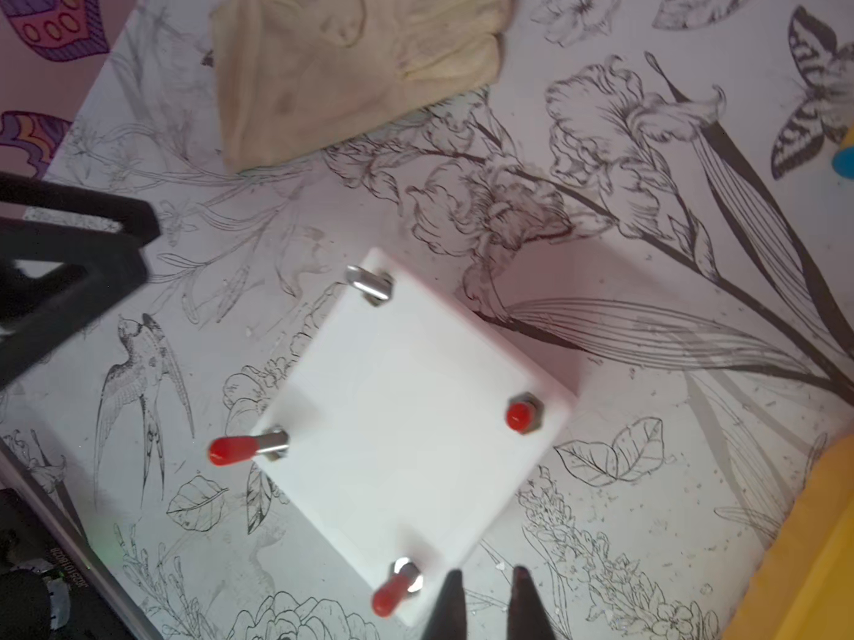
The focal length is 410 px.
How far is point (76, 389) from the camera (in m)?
0.357
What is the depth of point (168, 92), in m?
0.351
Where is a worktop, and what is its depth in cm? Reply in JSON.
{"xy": [670, 286], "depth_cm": 25.4}
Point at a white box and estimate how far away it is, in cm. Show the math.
Position in the image: (416, 431)
Edges: (319, 533), (483, 322)
Span in the image = sqrt((483 - 319)**2 + (533 - 322)**2) = 267 px
Physical span ~ 10.9 cm
Distance = focal length * physical span / span in the image = 410 * 10.9 / 267 = 16.7 cm
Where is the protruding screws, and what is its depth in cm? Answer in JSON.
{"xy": [520, 415], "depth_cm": 14.0}
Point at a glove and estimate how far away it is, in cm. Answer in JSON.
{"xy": [353, 69], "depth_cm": 30.5}
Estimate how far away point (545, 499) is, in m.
0.263
